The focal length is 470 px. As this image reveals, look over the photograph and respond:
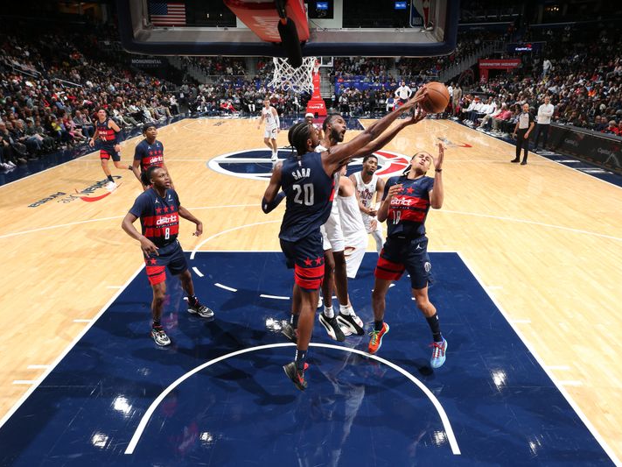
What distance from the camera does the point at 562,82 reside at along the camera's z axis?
23.4 metres

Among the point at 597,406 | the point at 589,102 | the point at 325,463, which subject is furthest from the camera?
the point at 589,102

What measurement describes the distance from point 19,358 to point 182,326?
153cm

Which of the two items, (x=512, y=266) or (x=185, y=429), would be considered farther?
(x=512, y=266)

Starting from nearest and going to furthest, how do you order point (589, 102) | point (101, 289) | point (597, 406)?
point (597, 406) → point (101, 289) → point (589, 102)

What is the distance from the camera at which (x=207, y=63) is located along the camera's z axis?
32.5 meters

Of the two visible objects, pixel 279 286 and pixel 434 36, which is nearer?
pixel 434 36

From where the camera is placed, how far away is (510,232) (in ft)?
26.6

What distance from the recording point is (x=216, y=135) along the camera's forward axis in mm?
19698

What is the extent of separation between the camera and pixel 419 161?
4.34 meters

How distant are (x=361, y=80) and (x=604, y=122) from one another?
1715cm

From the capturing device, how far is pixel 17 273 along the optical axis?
659 cm

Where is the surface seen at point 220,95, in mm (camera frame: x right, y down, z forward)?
(-5837, -8882, 30618)

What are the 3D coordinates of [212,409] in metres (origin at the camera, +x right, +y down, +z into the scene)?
(-0.80, 1.43, 3.89)

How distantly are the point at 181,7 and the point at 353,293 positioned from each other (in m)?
3.62

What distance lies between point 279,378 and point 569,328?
321 centimetres

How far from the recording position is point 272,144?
48.4 feet

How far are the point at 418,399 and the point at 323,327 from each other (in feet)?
4.73

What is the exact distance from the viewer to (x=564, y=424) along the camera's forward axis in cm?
367

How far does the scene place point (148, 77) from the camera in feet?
106

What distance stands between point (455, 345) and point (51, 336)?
4.18 m

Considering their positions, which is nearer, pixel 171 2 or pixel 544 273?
pixel 171 2

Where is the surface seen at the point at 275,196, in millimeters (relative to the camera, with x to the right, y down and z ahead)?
(-293, -301, 3896)
